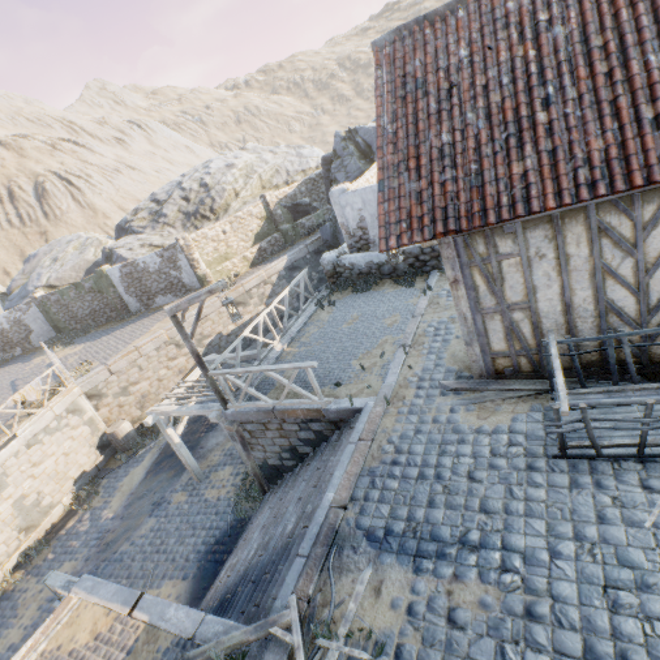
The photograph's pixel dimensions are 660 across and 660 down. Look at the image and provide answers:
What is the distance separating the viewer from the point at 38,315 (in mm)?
27036

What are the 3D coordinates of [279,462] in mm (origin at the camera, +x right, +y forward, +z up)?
(-1338, 10816, -3495)

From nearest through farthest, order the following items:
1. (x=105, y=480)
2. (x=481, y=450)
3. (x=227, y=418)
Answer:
(x=481, y=450) < (x=227, y=418) < (x=105, y=480)

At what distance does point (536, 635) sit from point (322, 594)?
8.03 ft

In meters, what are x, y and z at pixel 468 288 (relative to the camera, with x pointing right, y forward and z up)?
(2.26, 7.02, 0.66)

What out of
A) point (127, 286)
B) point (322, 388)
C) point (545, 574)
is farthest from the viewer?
point (127, 286)

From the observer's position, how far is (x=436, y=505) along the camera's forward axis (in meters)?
5.90

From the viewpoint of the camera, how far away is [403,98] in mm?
7635

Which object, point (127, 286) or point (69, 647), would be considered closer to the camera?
point (69, 647)

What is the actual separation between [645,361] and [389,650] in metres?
5.55

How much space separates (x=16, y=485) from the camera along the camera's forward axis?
1380 centimetres

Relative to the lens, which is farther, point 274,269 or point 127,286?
point 127,286

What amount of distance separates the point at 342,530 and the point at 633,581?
11.1 ft

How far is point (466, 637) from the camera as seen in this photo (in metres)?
4.36

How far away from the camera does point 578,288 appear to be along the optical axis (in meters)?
6.46

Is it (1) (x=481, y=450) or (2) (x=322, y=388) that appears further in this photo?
(2) (x=322, y=388)

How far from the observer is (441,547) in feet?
17.5

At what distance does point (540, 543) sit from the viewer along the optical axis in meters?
4.96

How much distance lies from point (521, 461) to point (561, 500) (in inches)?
31.1

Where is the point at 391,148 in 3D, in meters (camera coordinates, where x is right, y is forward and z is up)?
(1.06, 7.46, 3.16)

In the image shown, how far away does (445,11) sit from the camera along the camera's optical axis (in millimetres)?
7582

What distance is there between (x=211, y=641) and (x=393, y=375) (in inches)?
224

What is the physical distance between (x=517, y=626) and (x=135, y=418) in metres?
17.8
